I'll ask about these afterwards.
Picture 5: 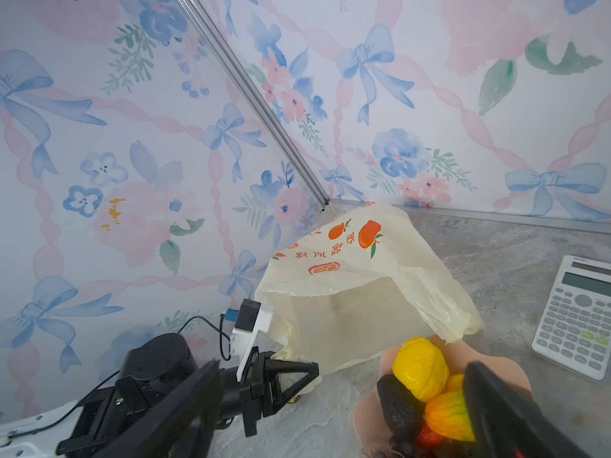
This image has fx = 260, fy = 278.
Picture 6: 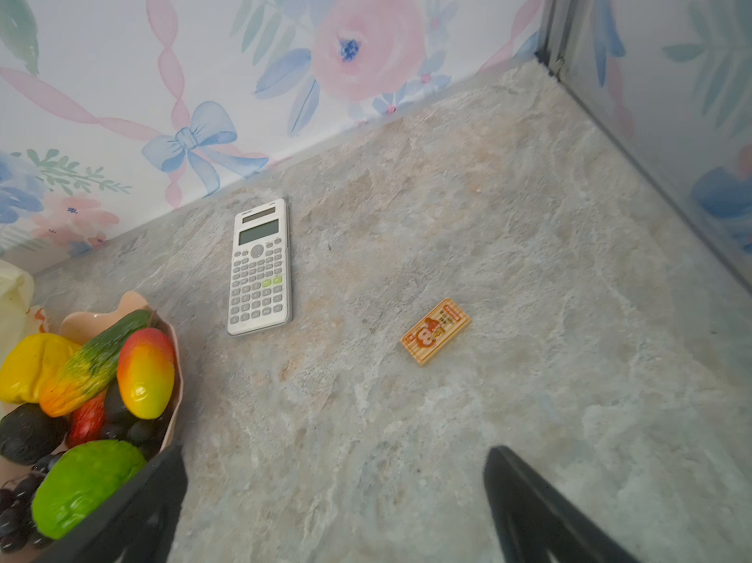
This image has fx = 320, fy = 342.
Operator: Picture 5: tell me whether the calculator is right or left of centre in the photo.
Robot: right
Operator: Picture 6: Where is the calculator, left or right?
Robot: left
